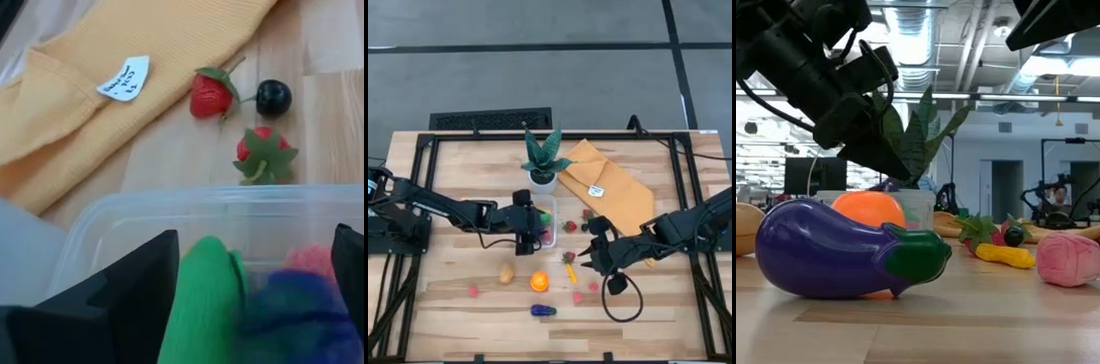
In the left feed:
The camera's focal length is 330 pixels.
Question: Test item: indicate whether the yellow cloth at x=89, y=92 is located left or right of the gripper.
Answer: Left

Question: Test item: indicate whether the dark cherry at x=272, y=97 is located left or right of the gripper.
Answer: Right

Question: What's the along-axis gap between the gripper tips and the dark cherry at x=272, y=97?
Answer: Approximately 5.1 inches

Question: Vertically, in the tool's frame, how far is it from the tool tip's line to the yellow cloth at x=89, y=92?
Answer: 1.4 inches up

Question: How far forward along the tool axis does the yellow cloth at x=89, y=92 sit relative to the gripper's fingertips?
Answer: Approximately 7.6 inches

